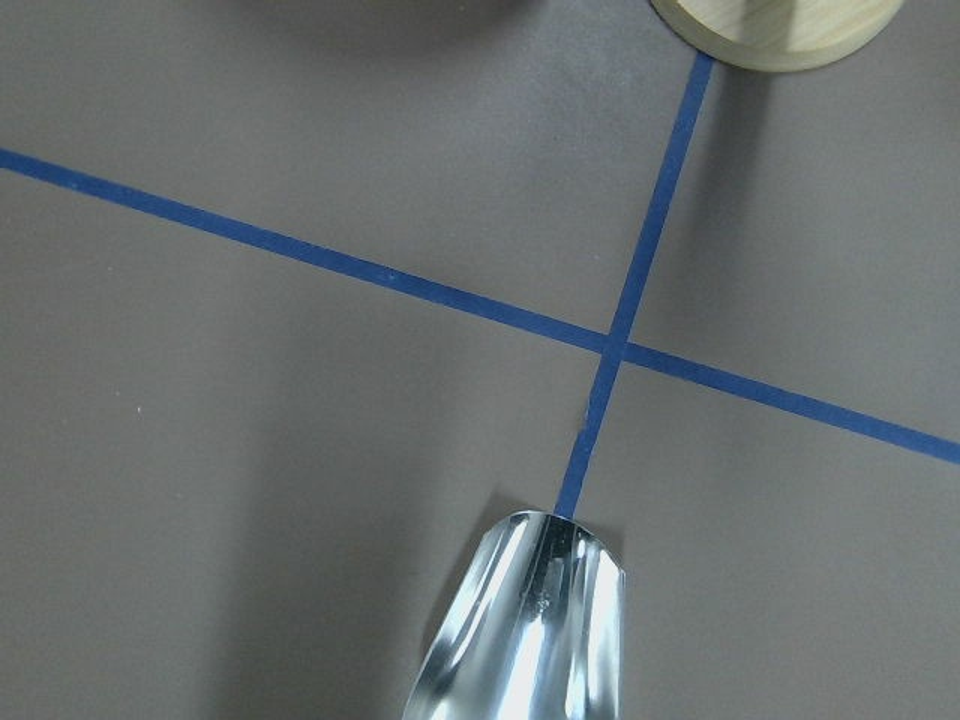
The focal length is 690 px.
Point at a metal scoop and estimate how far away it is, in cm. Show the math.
Pixel: (525, 648)
Endpoints: (446, 615), (621, 615)
Size in the image = 621 - 446 = 175 px
Physical size: about 8.3 cm
Distance from the camera = focal length * physical size / size in the image = 690 * 8.3 / 175 = 32.7 cm
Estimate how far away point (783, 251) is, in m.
0.352
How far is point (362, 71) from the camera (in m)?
0.355
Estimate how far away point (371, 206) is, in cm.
35.2
